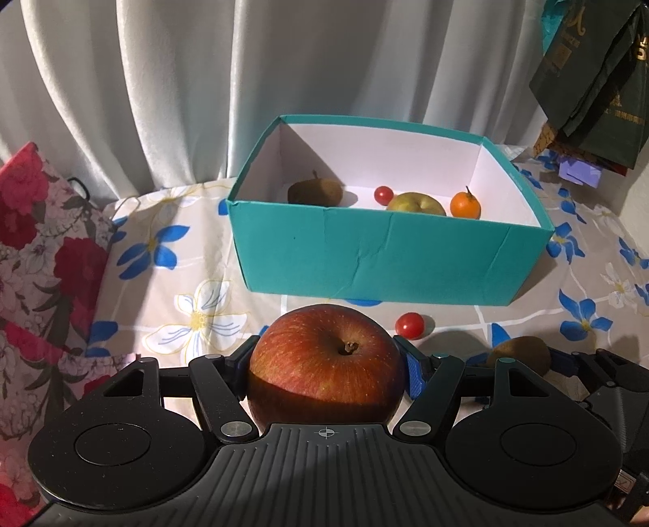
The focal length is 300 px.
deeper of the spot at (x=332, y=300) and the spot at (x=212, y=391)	the spot at (x=332, y=300)
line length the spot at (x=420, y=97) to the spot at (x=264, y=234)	40.6 cm
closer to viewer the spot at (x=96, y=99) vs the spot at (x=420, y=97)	the spot at (x=96, y=99)
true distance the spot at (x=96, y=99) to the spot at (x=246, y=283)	35.3 cm
